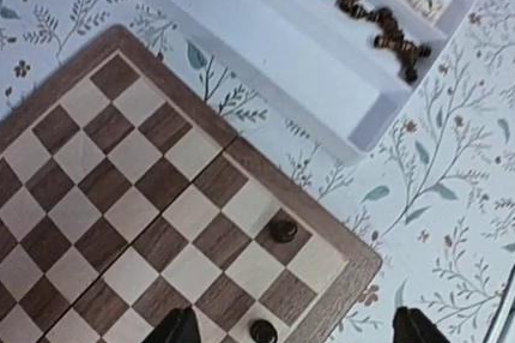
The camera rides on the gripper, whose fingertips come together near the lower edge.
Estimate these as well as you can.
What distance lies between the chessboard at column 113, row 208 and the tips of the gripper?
0.207 meters
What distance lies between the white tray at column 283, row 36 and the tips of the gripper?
0.303 meters
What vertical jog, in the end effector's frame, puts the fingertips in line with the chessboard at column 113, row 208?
0.078 meters down
